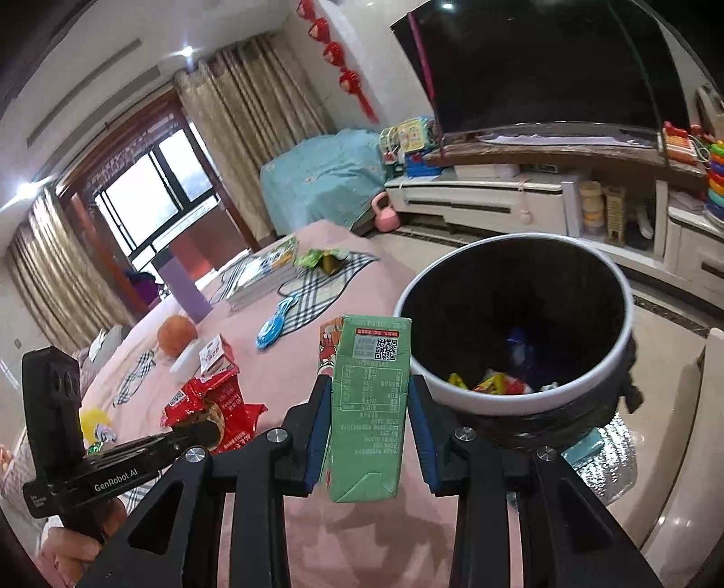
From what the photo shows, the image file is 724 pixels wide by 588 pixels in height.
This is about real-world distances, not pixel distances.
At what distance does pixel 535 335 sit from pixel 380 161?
1652 millimetres

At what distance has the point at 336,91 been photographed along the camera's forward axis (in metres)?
1.803

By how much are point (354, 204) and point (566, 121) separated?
51.70 inches

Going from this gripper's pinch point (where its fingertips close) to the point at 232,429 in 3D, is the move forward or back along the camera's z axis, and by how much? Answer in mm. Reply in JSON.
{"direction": "forward", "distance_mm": 47}

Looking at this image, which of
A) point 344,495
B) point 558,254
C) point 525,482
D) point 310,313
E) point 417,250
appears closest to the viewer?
point 525,482

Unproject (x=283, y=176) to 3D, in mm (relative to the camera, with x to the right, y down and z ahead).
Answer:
(-629, -1005, 1850)

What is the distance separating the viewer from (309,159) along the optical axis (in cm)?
179.8

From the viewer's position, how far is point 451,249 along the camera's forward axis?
1.315 m

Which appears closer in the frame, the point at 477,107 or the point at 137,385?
the point at 137,385

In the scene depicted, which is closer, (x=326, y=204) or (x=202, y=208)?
(x=326, y=204)

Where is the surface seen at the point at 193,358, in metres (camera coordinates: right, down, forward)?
(-0.287, 0.078, 0.390)

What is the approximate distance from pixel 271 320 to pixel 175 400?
21.5 centimetres

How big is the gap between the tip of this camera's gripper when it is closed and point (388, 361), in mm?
24

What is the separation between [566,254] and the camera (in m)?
0.217

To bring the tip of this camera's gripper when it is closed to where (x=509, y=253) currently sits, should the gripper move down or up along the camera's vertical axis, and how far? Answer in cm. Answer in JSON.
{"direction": "up", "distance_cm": 9.7}

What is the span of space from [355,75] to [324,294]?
6.078 ft

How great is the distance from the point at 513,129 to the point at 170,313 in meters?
2.129

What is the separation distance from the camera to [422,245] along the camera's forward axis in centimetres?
147.8

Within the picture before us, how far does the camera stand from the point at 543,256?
241 millimetres

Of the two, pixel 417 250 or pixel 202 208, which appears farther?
pixel 202 208

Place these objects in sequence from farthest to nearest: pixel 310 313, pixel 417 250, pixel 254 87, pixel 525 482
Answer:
pixel 254 87
pixel 417 250
pixel 310 313
pixel 525 482

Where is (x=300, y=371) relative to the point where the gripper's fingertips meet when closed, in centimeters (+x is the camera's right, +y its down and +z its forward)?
(-7.3, 2.8, 15.6)

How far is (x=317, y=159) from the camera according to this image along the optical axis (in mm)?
1749

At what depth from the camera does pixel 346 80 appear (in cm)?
141.0

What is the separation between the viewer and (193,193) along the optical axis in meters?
3.083

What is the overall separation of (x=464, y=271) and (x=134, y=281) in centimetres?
351.2

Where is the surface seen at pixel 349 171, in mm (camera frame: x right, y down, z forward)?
(-119, -875, 1604)
